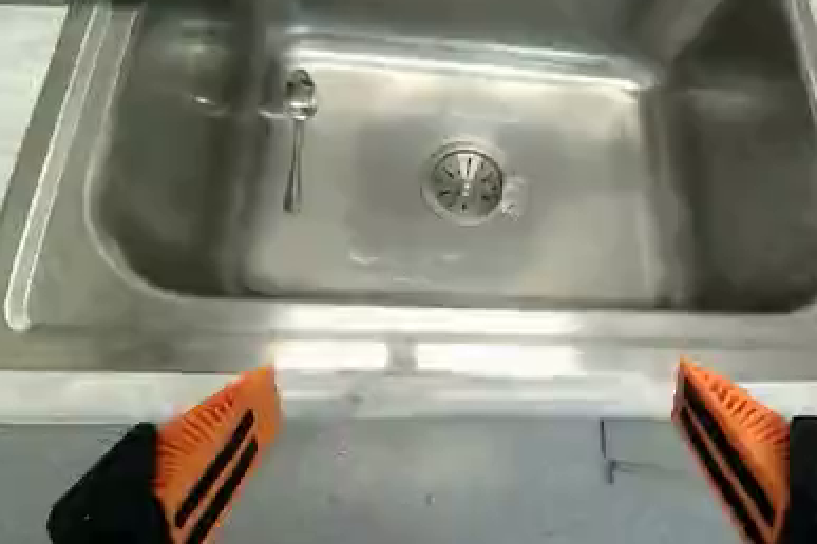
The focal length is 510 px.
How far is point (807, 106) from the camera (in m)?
0.43
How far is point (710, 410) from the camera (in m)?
0.15
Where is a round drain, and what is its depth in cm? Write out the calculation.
Position in the image: (463, 178)
Edge pixels: (424, 171), (501, 196)
Apparent span = √((501 - 424)² + (196 - 171)²) = 81 px
Actual span ≈ 9.3 cm
Depth = focal length · actual span / apparent span = 510 · 9.3 / 81 = 58.6 cm
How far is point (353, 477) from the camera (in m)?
1.06
